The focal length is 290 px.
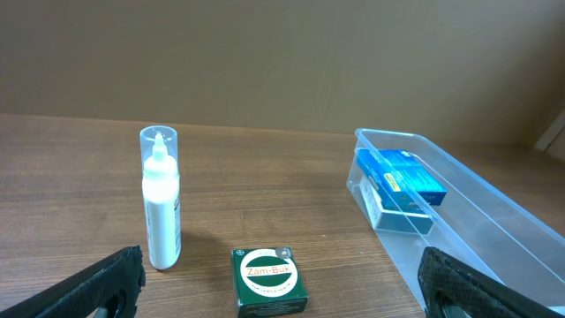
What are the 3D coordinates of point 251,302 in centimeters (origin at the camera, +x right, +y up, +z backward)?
(-2.8, -12.3, -24.8)

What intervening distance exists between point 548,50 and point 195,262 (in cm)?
93.4

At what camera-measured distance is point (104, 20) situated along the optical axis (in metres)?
0.46

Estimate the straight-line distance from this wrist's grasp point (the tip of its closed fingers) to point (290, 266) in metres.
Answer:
0.21

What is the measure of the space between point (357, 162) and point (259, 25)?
0.30 meters

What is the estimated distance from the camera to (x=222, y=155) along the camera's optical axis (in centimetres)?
50.4

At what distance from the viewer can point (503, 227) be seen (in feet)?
1.11

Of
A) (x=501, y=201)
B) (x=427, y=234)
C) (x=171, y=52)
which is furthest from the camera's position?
(x=171, y=52)

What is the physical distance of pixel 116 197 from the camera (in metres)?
0.37

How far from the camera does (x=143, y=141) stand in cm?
23.8

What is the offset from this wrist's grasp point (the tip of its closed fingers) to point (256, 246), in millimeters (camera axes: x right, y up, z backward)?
(-31, -68, -242)

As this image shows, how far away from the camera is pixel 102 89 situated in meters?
0.52

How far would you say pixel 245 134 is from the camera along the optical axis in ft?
1.95

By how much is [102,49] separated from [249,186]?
13.63 inches

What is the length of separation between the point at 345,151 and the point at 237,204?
0.30 m

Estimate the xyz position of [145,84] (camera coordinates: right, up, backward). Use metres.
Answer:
(-0.257, 0.140, -0.529)

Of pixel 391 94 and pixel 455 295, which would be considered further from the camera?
pixel 391 94

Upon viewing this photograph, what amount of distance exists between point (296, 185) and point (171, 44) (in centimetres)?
33.0

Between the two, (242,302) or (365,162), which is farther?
(365,162)

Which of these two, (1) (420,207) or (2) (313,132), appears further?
(2) (313,132)

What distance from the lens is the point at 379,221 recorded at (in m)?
0.38

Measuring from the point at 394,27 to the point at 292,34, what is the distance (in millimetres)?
215

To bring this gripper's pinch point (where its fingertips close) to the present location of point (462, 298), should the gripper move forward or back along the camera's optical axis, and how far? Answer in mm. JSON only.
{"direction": "back", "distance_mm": 22}

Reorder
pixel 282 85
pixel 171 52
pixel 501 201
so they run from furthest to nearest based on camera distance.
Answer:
1. pixel 282 85
2. pixel 171 52
3. pixel 501 201

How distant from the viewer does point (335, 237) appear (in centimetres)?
37.4

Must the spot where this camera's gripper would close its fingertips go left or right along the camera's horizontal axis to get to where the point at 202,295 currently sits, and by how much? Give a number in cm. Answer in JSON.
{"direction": "left", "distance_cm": 7.6}

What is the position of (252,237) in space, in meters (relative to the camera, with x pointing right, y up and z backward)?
(-0.039, -0.093, -0.348)
